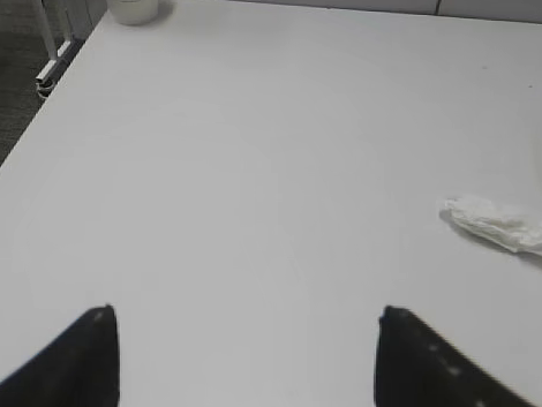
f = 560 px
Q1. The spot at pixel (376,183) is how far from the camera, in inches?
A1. 19.4 in

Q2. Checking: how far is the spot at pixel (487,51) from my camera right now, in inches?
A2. 25.0 in

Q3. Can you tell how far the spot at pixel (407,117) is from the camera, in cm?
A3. 55.5 cm

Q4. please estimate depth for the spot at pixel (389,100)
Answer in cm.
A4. 57.0 cm

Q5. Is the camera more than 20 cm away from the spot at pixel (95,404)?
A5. nope

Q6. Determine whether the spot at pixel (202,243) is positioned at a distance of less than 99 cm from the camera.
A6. yep

